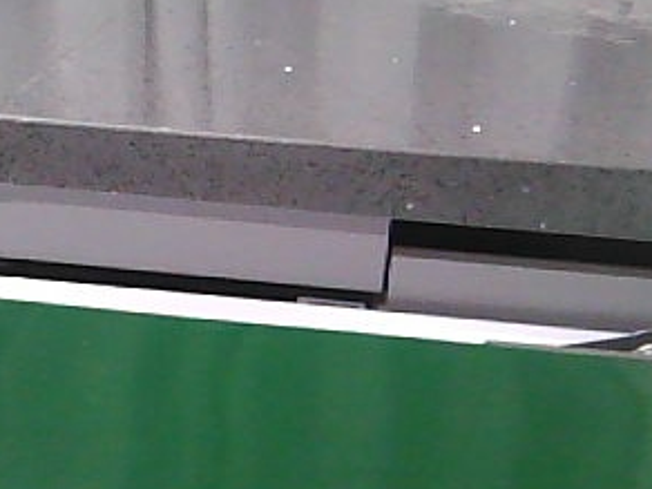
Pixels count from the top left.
The camera sees the point at (481, 398) at a depth of 0.40 meters.
From where the picture was taken, the point at (463, 135) is about 0.62 meters away.
Comparing the point at (382, 266) and the point at (235, 418), the smaller distance from the camera belongs to the point at (235, 418).
Given the point at (416, 304) and the point at (577, 485), the farther one from the lens is the point at (416, 304).
The point at (530, 481) sits 0.35 meters from the camera.
The distance from the point at (382, 266) to the point at (530, 481) is 0.28 meters.
